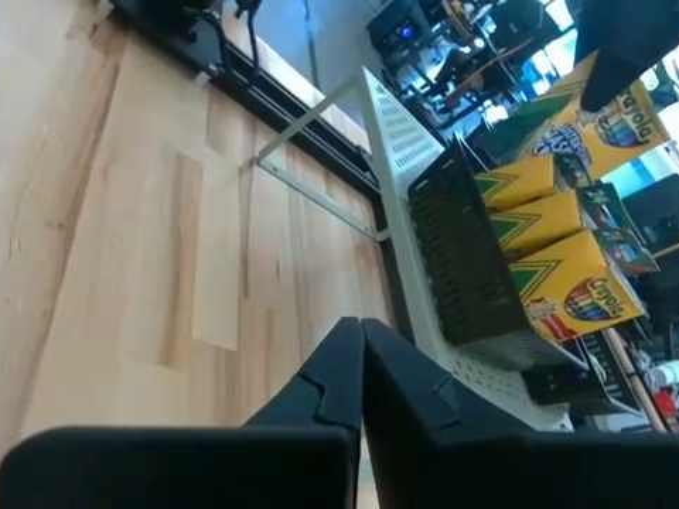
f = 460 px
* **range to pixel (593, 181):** 0.299 meters
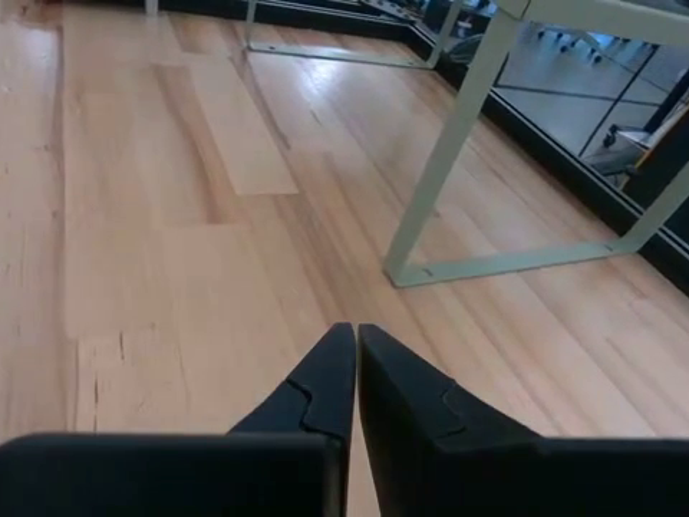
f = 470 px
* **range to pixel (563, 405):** 0.232 meters
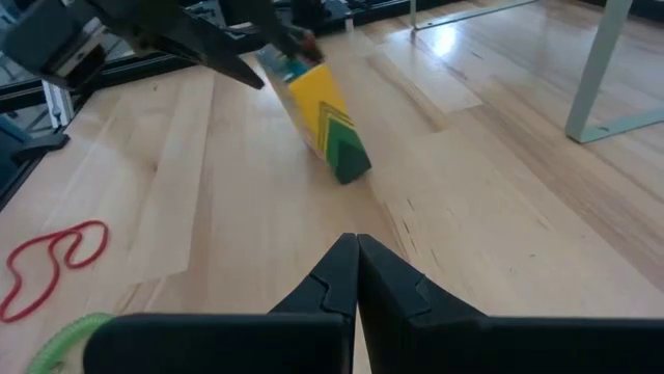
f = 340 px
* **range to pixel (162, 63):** 0.521 meters
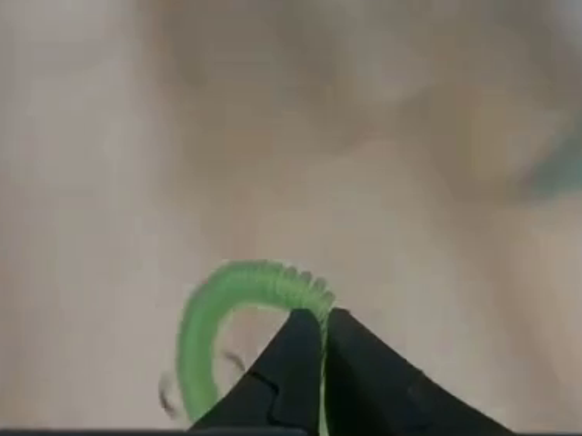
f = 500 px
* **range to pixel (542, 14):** 0.329 meters
